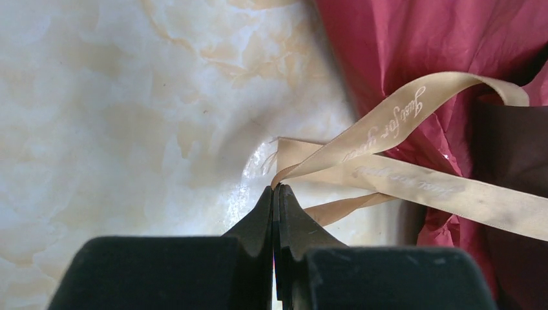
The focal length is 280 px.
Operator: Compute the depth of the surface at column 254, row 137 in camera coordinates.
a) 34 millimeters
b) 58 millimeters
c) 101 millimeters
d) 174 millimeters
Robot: d) 174 millimeters
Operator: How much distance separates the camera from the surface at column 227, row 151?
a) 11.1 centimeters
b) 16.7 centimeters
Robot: b) 16.7 centimeters
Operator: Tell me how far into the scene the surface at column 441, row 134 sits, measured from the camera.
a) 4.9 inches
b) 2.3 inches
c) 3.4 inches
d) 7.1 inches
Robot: d) 7.1 inches
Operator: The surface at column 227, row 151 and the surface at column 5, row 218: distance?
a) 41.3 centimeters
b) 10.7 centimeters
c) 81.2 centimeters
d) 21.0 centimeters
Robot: b) 10.7 centimeters
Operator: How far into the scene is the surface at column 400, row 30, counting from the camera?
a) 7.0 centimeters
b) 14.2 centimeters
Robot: b) 14.2 centimeters
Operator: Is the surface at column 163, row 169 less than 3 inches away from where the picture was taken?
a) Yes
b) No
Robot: b) No
